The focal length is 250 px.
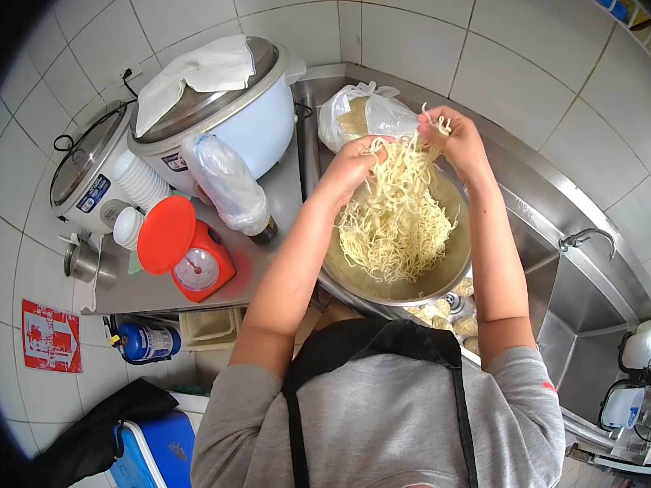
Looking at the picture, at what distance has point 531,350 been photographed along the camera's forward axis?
0.677 feet

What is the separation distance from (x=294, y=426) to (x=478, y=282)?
0.978ft

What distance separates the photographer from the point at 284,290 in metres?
0.32

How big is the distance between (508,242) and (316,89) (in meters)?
0.79

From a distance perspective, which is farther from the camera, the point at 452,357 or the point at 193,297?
the point at 193,297

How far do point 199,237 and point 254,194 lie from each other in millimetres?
198

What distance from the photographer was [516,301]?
26.8 centimetres

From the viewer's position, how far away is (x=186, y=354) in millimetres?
1208

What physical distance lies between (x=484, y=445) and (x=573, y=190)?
2.300 ft

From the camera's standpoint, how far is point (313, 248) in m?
0.33

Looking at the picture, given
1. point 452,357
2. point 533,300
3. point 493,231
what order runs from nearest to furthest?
point 452,357
point 493,231
point 533,300

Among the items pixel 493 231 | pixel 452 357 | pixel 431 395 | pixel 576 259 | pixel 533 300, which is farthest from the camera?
pixel 533 300

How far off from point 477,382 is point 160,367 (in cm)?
140.6

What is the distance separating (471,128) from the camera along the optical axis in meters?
0.26

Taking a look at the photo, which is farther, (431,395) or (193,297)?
(193,297)

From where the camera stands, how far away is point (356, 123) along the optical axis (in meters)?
0.68

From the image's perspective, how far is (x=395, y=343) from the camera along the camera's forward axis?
0.953 ft

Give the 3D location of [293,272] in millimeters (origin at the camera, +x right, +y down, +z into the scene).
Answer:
(-41, 36, 318)

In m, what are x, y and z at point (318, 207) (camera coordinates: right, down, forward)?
(-0.009, -0.047, 0.319)

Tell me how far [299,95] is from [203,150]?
2.072 ft

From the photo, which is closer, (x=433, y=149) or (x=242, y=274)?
(x=433, y=149)

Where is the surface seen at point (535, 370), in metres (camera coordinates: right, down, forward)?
(0.235, 0.145, 0.180)

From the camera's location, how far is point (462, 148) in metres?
0.26
